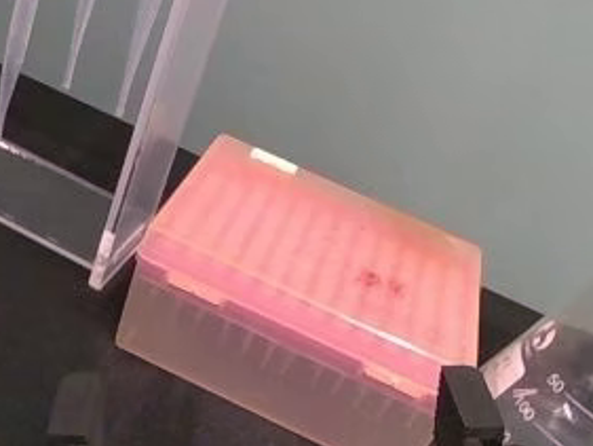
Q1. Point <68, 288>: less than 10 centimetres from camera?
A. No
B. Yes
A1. A.

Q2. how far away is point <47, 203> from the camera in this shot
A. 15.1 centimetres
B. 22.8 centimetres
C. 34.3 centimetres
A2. C.

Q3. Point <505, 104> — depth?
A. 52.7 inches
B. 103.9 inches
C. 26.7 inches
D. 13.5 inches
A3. C.

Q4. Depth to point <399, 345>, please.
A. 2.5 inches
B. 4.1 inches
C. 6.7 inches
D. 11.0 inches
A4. D.

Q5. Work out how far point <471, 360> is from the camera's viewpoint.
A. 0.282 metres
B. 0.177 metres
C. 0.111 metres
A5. A.

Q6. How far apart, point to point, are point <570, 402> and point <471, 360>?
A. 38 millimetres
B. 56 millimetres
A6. A.

